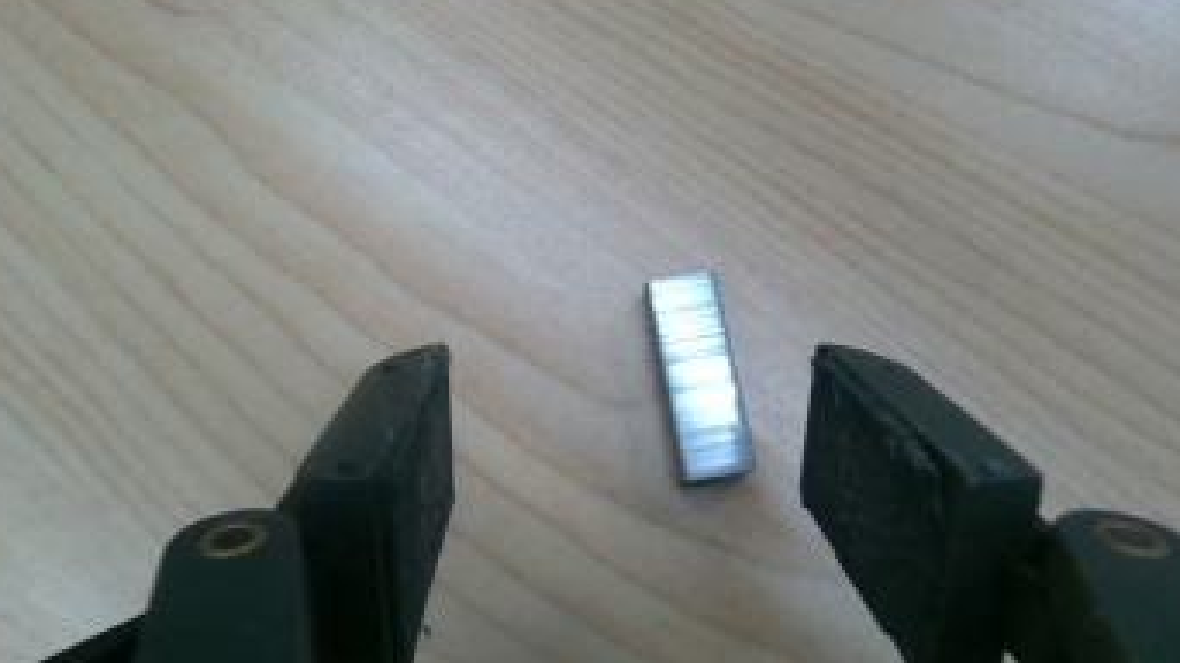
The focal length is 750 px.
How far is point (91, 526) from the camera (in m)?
0.139
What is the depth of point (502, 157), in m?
0.150
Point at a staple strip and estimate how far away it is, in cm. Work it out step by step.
Pixel: (695, 378)
Opposite edges: (679, 274), (718, 477)
Size in pixels = sqrt((718 - 679)^2 + (477 - 274)^2) = 207 px
Real size ≈ 3.6 cm
Distance = focal length * real size / size in pixels = 750 * 3.6 / 207 = 13.0 cm
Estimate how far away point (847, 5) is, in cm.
15.3
